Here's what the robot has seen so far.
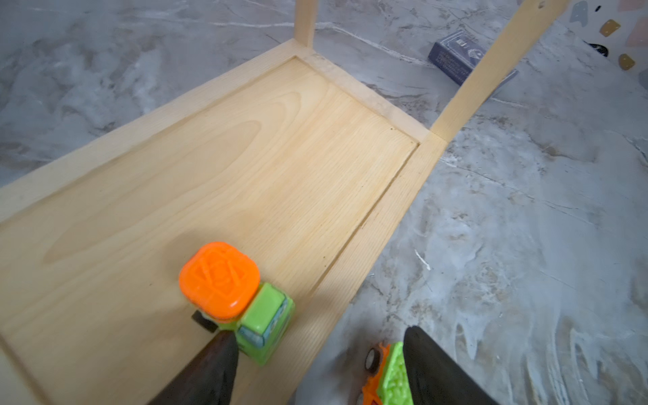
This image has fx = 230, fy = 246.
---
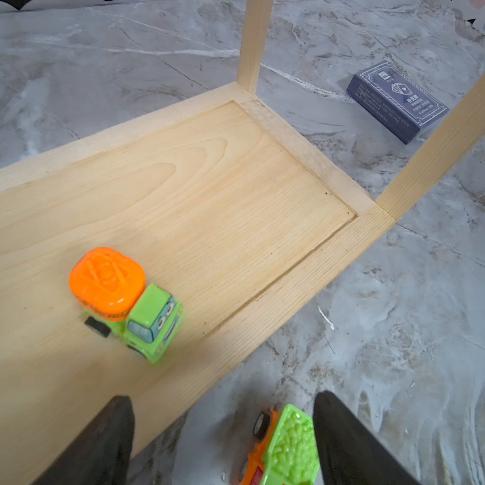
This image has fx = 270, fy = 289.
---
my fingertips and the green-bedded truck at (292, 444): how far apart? 6.1 centimeters in a straight line.
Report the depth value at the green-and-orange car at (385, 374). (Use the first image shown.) Maybe 12.0 centimeters.
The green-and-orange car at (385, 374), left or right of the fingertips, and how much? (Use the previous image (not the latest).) Something like 3.5 centimeters to the right.
